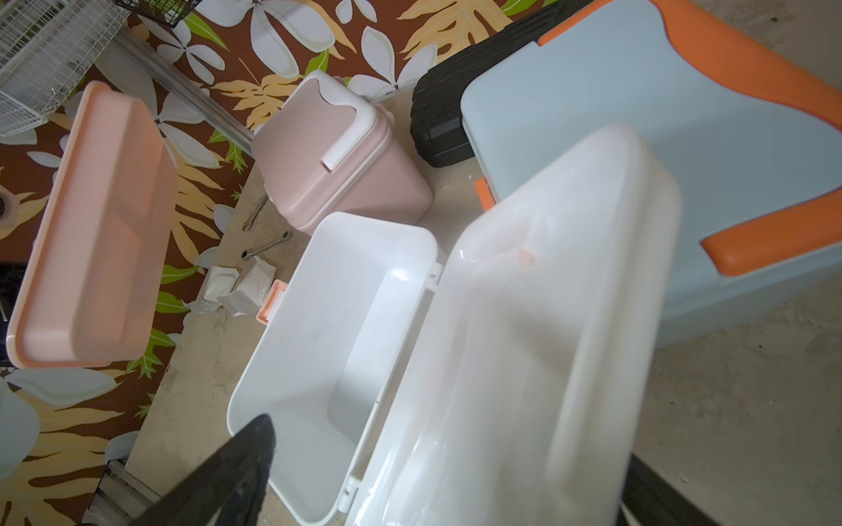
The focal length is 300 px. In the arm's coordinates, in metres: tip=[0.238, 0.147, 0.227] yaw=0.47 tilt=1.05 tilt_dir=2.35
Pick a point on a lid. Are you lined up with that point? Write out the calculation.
Lid: at (83, 311)
Spot straight below the gripper: (482, 434)
Gap right in the picture ≈ -0.265 m
Gap up in the picture ≈ 0.073 m
Picture right, in the arm's axes = (cos(yaw), sin(yaw)) = (cos(0.47), sin(0.47)) = (0.892, 0.453)
Picture up, in the arm's axes = (-sin(yaw), cos(yaw)) = (-0.453, 0.892)
Move = gap right · picture right + gap up · picture up = -0.265 · (0.892, 0.453) + 0.073 · (-0.453, 0.892) = (-0.269, -0.055) m
Goal = tip + move = (0.238, 0.147) + (-0.269, -0.055) = (-0.031, 0.092) m
Distance to move = √((-0.269)² + (-0.055)²) = 0.275 m
Lined up (within 0.02 m)? 0.275 ≥ 0.02, so no
